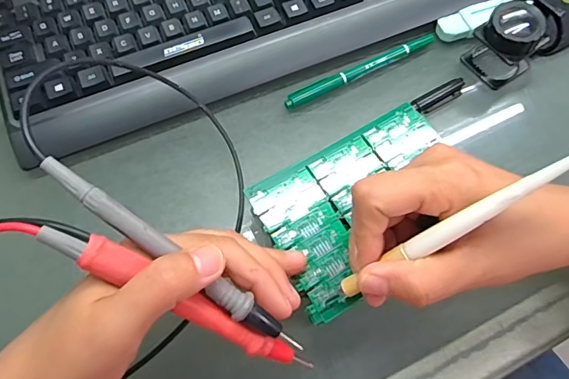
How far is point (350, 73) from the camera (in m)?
0.369
